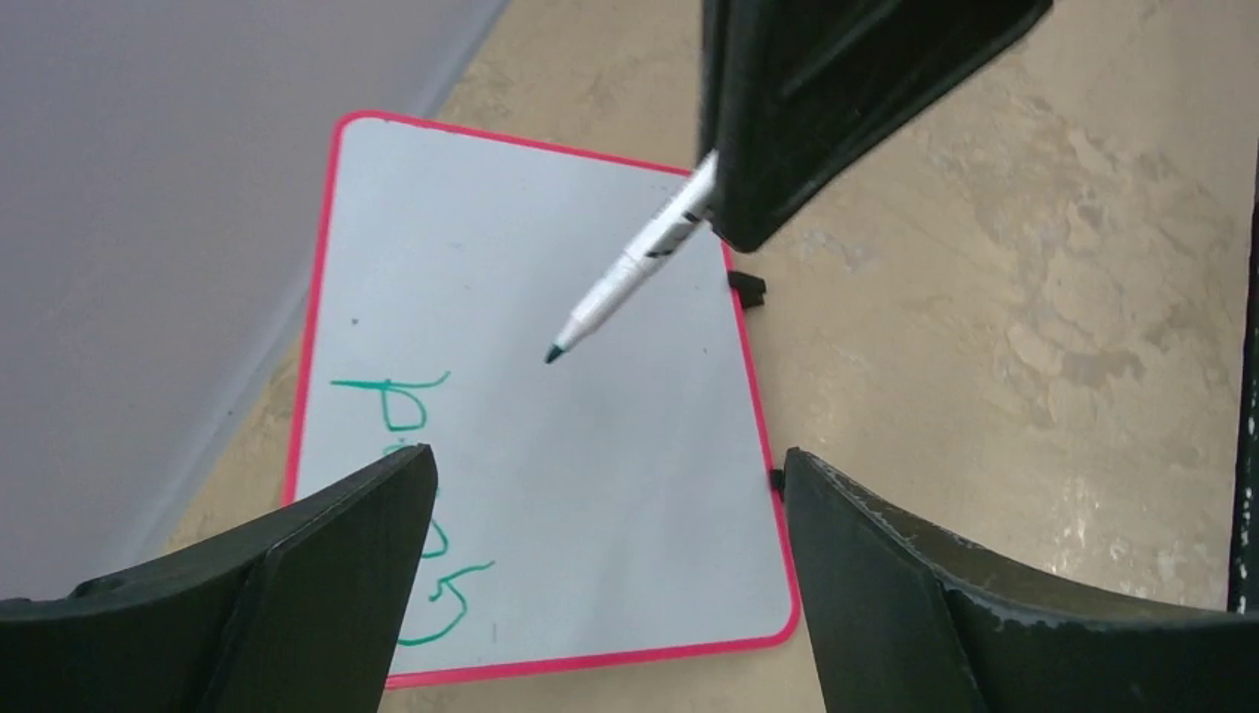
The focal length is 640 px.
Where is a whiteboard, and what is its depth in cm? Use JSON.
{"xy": [605, 560], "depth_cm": 34.6}
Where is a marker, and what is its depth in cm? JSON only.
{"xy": [662, 236], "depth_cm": 15.8}
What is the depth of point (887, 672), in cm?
8.8
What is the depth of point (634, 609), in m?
0.340
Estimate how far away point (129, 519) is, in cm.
52.3
